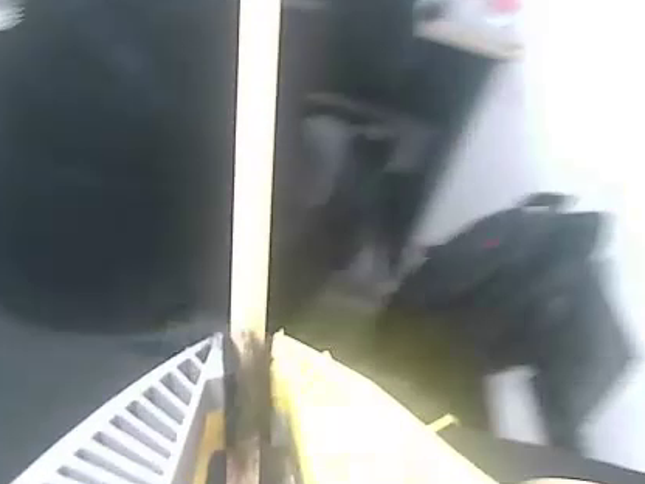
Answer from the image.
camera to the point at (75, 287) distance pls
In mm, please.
768 mm
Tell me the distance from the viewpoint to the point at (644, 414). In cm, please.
71.9 cm
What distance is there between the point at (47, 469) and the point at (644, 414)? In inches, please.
29.1 in
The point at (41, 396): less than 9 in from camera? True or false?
false
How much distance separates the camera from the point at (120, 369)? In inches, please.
20.3 in
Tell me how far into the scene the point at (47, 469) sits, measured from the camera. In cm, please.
8.8 cm
